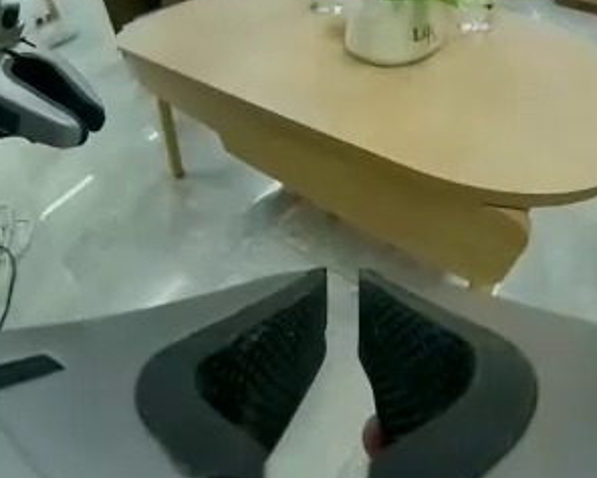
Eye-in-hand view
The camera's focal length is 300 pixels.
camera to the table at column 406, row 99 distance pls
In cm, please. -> 25.4 centimeters.
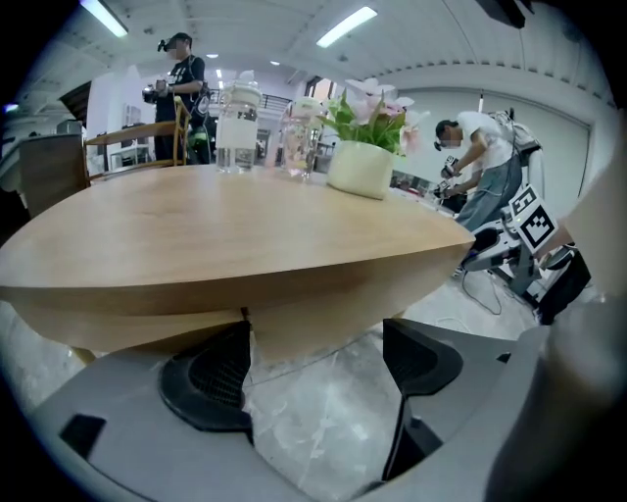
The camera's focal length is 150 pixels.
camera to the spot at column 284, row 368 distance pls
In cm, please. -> 35.1 centimeters.
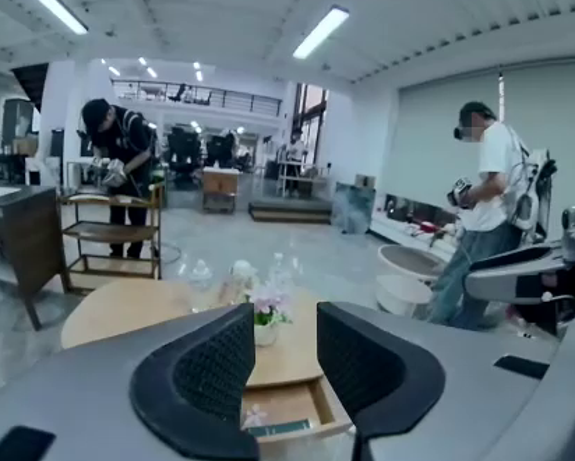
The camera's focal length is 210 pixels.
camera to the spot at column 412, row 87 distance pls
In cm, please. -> 259.7 centimeters.
